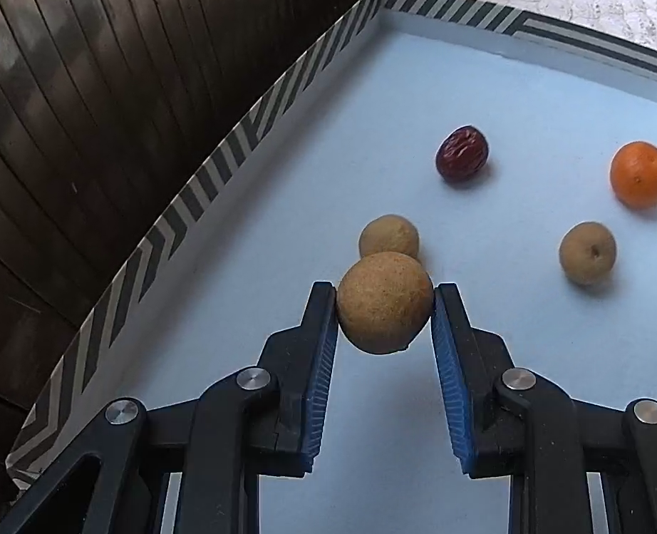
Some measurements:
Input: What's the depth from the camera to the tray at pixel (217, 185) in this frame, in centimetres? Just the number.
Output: 18.1
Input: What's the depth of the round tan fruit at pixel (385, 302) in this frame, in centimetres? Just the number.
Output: 10.9
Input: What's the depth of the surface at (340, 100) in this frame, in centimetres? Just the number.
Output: 23.1
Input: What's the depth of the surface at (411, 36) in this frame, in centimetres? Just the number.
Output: 25.7
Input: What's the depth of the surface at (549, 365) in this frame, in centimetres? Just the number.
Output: 14.6
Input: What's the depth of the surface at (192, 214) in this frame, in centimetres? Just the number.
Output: 17.2
